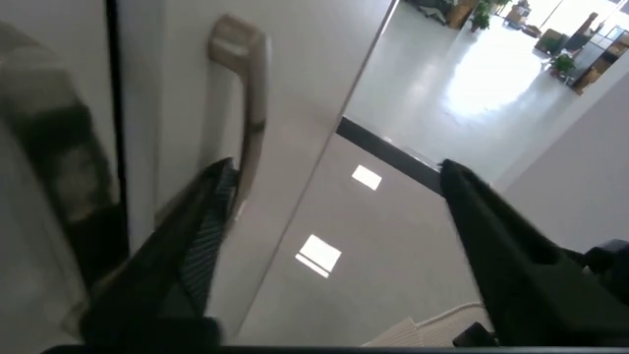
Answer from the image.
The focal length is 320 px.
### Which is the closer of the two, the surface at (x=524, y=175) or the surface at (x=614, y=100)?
Should be the surface at (x=614, y=100).

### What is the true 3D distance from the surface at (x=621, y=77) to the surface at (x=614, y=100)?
approx 70 mm

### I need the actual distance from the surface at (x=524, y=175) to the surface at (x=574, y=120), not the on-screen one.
It's about 243 mm.

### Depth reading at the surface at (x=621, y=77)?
It's 960 mm away.

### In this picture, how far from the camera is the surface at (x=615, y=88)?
Approximately 976 mm.

